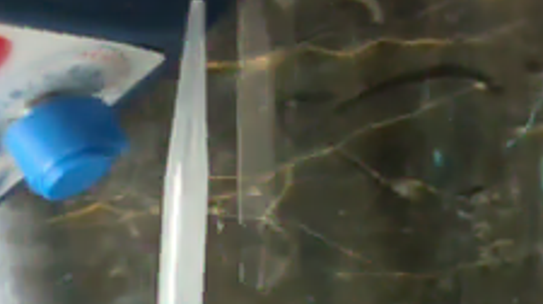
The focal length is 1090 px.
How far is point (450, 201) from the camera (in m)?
0.30
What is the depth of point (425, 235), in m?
0.31
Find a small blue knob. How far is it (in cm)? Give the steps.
Pixel: (63, 141)
Edges: (23, 173), (111, 114)
Size in the image = sqrt((111 - 23)^2 + (173 - 114)^2) = 106 px
Actual size: about 2.4 cm
Distance = focal length * actual size / size in the image = 1090 * 2.4 / 106 = 24.7 cm
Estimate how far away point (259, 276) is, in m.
0.33
